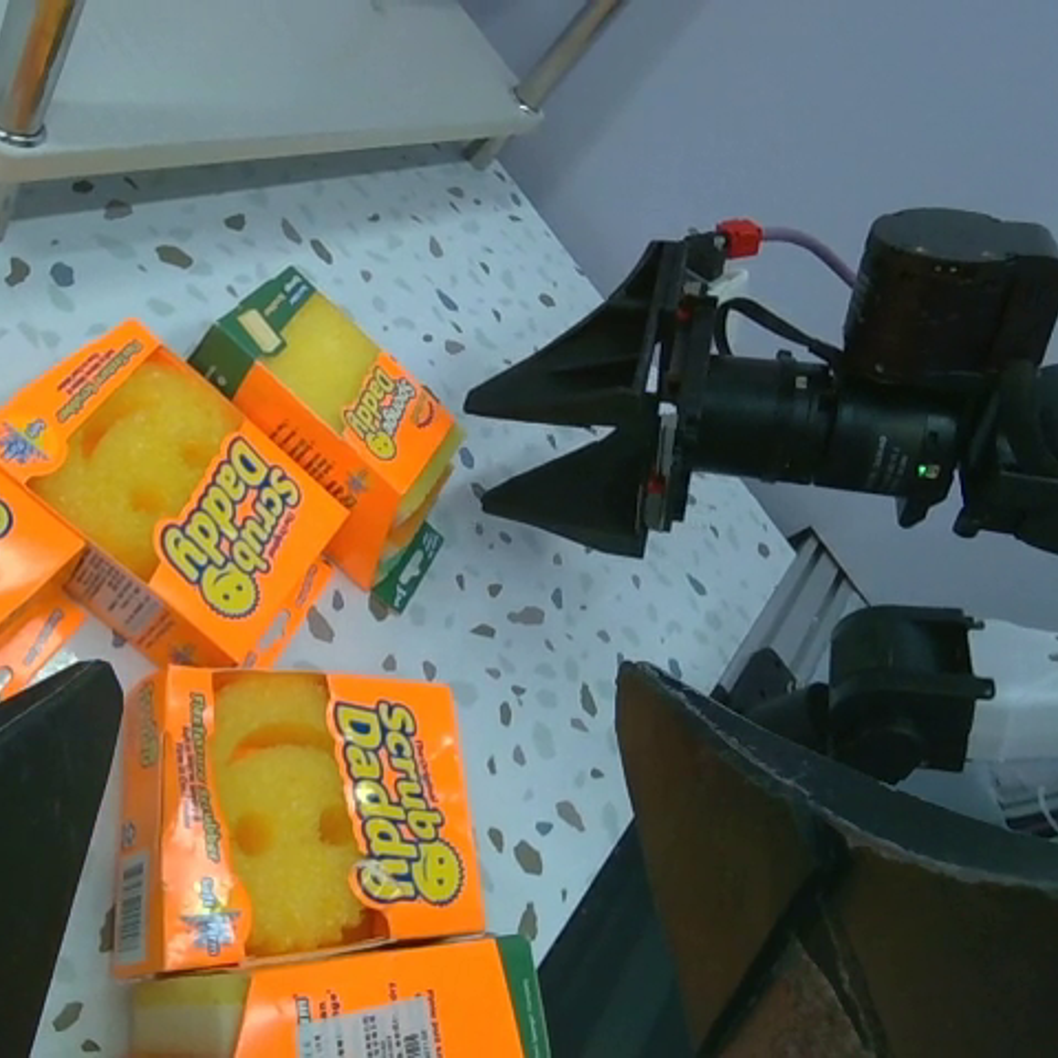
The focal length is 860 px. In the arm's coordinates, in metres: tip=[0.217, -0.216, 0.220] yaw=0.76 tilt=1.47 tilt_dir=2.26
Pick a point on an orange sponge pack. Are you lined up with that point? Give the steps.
Orange sponge pack: pixel (296, 814)
Spot straight below the gripper: (46, 898)
Gap right in the picture ≈ 0.075 m
Gap up in the picture ≈ 0.032 m
Picture right, in the arm's axes = (cos(yaw), sin(yaw)) = (cos(0.76), sin(0.76)) = (0.725, 0.689)
Picture up, in the arm's axes = (-sin(yaw), cos(yaw)) = (-0.689, 0.725)
Move = gap right · picture right + gap up · picture up = 0.075 · (0.725, 0.689) + 0.032 · (-0.689, 0.725) = (0.032, 0.075) m
Goal = tip + move = (0.217, -0.216) + (0.032, 0.075) = (0.249, -0.141) m
Distance to move = √(0.032² + 0.075²) = 0.082 m
Lined up (within 0.02 m)? 0.082 ≥ 0.02, so no
